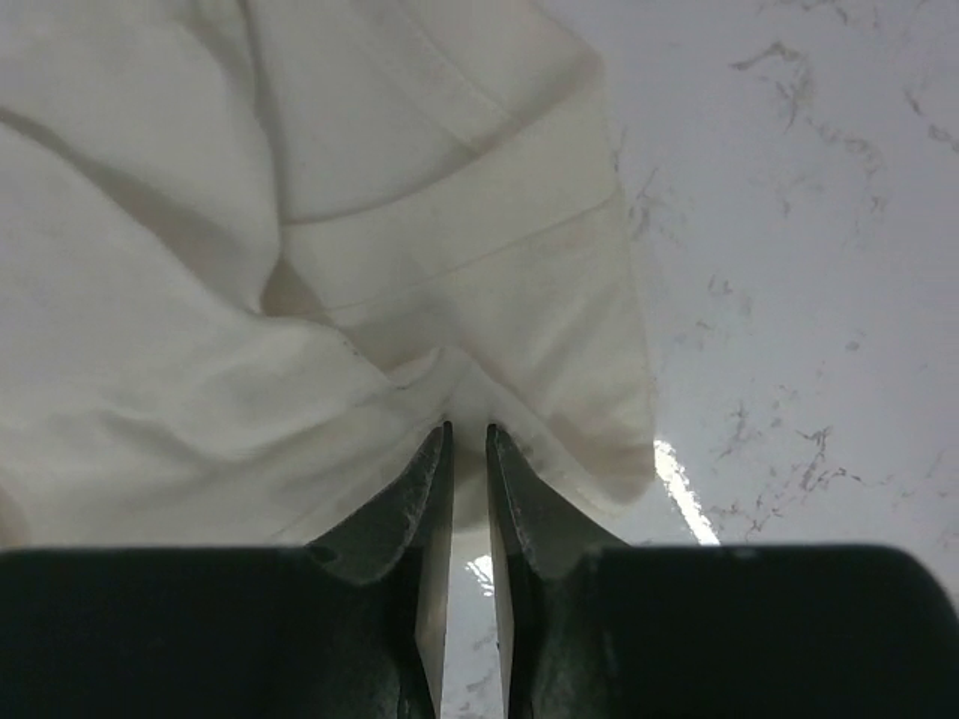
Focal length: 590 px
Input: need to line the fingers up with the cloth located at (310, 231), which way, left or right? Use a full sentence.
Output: To bring the tool in line with the cloth located at (310, 231), nudge it left.
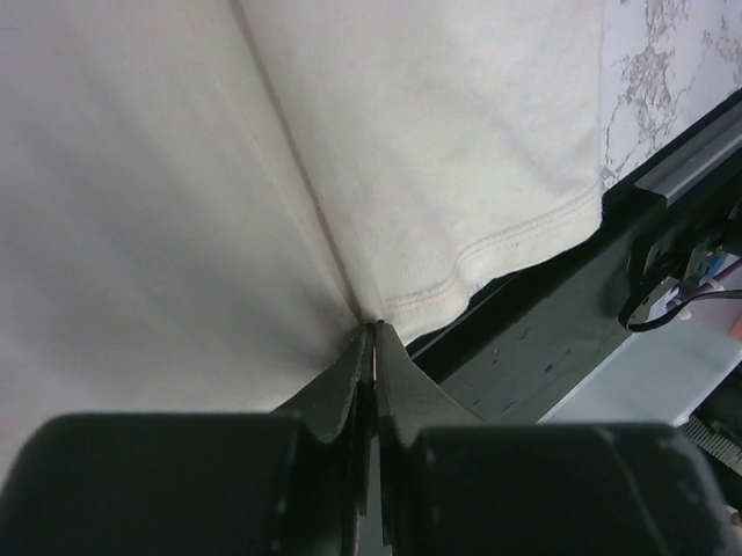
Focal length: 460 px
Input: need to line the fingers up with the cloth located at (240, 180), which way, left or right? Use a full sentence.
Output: To bring the tool in line with the cloth located at (240, 180), nudge it left.
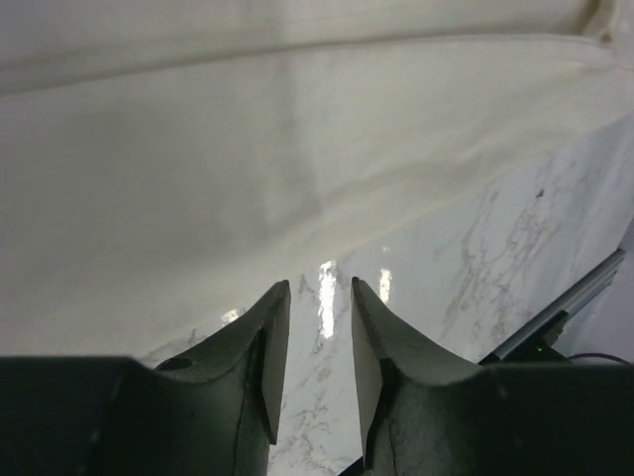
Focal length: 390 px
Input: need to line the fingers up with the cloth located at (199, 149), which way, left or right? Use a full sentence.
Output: To bring the tool in line with the cloth located at (199, 149), nudge it left.
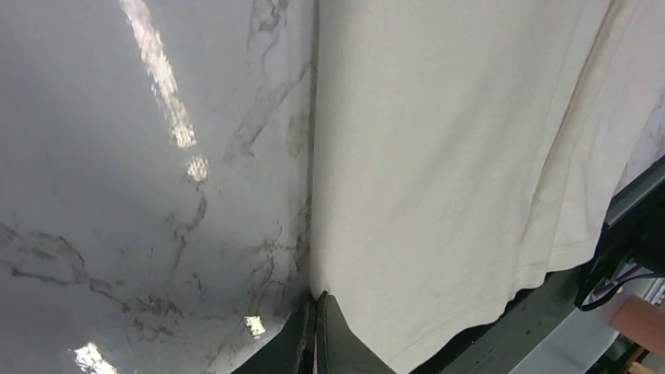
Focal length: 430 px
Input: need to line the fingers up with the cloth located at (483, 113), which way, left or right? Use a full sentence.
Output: To bring the tool in line with the cloth located at (483, 113), nudge it right.
